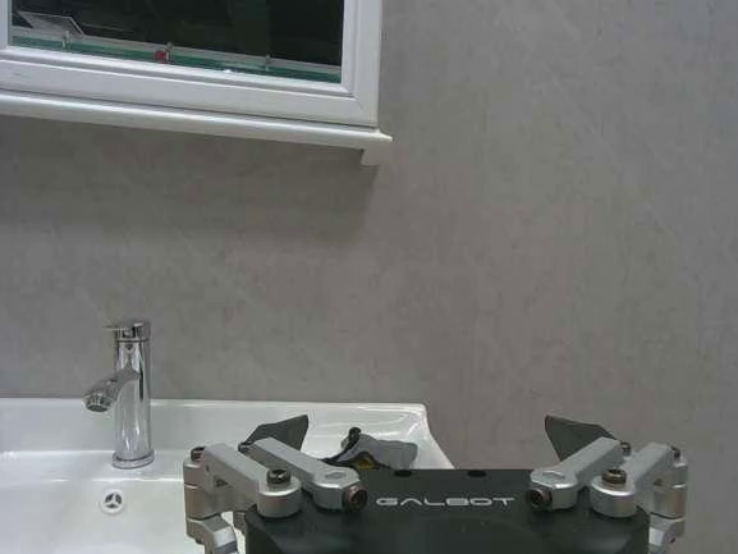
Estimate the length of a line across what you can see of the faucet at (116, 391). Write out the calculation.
True size ≈ 18.7 cm
Edge pixels: (114, 324), (120, 467)
Apparent size = sqrt((120 - 114)^2 + (467 - 324)^2) = 143 px
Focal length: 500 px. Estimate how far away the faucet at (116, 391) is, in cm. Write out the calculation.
Depth = focal length * true size / apparent size = 500 * 18.7 / 143 = 65.4 cm
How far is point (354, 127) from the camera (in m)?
0.632
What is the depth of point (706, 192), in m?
0.833
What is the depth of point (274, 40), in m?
0.636
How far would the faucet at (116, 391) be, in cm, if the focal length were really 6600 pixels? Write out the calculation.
Depth = focal length * true size / apparent size = 6600 * 18.7 / 143 = 863.1 cm
